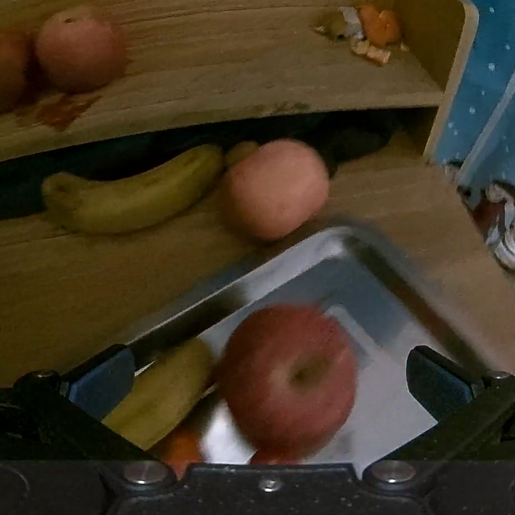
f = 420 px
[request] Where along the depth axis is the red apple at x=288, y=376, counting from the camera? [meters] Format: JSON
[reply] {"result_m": 0.175}
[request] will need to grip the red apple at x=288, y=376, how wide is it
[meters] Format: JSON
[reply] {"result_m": 0.063}
